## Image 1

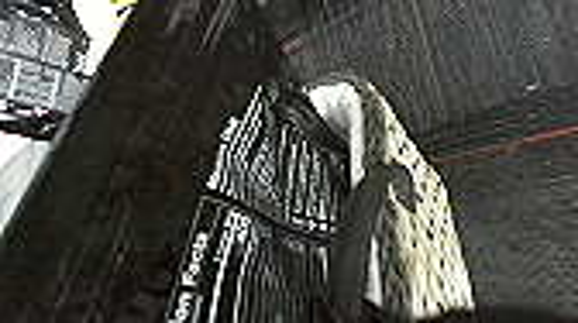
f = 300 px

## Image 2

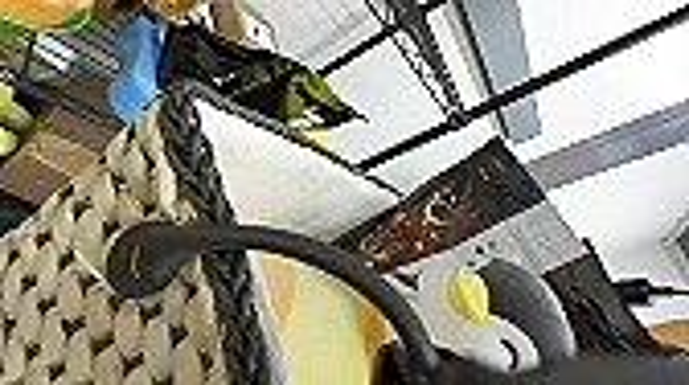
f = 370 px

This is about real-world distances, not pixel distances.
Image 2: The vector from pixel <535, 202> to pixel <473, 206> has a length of 59 mm.
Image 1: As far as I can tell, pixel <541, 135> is 346 mm from the camera.
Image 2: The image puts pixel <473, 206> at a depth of 384 mm.
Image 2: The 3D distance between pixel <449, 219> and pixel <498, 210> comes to 49 mm.
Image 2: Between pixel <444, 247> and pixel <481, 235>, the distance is 39 mm.
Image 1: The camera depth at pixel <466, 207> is 385 mm.
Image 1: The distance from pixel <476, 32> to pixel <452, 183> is 205 mm.
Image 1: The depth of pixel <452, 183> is 397 mm.
